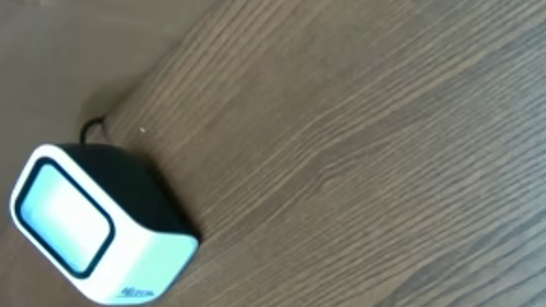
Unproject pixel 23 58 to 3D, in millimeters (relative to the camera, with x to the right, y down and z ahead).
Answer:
(-179, -68, 488)

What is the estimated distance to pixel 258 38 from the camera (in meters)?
0.460

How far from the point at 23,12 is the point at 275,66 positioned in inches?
6.65

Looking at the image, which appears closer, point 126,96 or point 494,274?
point 494,274

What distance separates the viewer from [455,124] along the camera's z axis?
1.147 ft

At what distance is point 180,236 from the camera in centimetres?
47.8

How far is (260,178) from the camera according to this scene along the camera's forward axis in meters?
0.455

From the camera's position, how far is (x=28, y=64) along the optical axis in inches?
19.42

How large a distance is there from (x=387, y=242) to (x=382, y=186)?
0.036 metres

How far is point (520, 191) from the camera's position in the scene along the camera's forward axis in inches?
12.63

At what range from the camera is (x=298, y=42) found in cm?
43.3

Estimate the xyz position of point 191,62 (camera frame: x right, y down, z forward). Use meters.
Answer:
(-0.062, -0.071, 0.509)

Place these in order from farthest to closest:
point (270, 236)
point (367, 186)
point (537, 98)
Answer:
point (270, 236) → point (367, 186) → point (537, 98)

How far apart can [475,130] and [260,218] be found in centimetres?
18.0

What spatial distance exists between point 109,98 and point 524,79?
37.2cm

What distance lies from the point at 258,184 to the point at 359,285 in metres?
0.112

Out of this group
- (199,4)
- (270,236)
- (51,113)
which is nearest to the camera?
(270,236)

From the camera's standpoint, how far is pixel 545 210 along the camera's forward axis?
31.1 centimetres

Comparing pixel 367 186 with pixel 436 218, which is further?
pixel 367 186

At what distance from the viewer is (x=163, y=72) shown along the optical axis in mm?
533

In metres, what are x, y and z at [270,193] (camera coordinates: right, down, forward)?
(0.000, 0.030, 0.448)

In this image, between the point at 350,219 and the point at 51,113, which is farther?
the point at 51,113

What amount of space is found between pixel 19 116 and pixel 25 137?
3.6 cm
